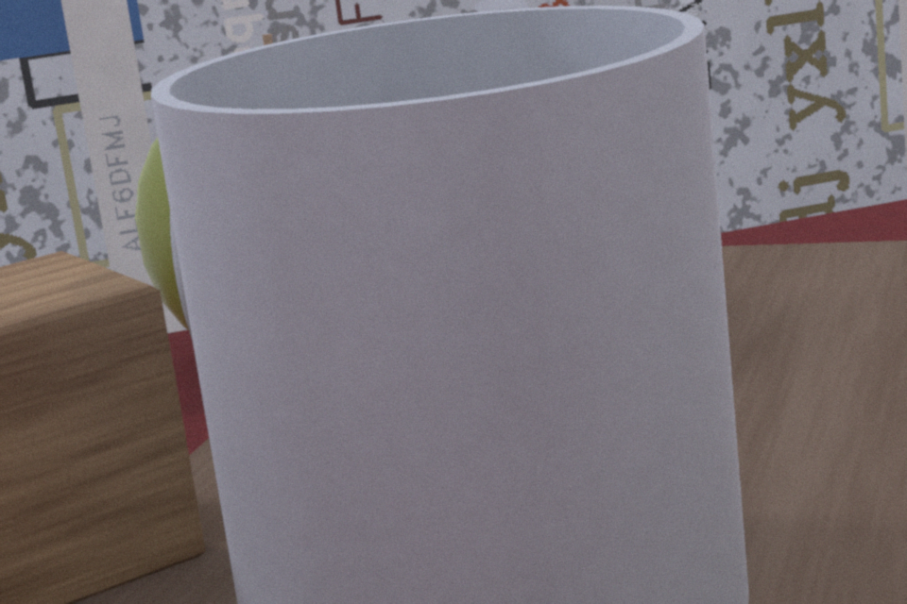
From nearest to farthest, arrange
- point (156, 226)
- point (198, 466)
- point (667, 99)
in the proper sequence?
point (667, 99), point (198, 466), point (156, 226)

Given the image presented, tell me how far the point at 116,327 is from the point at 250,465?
0.069 metres

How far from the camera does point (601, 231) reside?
0.258 meters

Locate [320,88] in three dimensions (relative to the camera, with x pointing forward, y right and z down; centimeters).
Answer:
(32.8, -2.5, -4.0)

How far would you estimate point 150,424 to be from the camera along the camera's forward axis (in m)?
0.344

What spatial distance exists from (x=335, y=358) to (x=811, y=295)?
0.242m

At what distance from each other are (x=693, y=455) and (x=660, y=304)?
27mm

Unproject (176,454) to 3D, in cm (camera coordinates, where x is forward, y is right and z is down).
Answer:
(34.9, -5.5, 3.0)

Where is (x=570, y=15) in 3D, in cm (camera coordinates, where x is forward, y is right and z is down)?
(32.1, 2.1, -5.2)

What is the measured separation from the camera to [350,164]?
9.83 inches

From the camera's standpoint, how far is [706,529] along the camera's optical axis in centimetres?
28.4

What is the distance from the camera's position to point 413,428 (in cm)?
26.1

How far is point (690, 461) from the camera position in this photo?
279mm

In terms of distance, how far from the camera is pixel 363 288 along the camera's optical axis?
255 mm

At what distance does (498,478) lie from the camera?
0.861ft

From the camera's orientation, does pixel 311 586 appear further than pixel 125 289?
No

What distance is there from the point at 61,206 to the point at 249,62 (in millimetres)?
455

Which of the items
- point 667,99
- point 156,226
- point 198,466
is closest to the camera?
point 667,99

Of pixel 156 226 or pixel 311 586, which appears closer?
pixel 311 586

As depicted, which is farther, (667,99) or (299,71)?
(299,71)

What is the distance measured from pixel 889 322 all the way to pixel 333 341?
0.226 meters

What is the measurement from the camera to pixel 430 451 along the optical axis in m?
0.261

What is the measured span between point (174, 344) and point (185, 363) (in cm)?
2.0
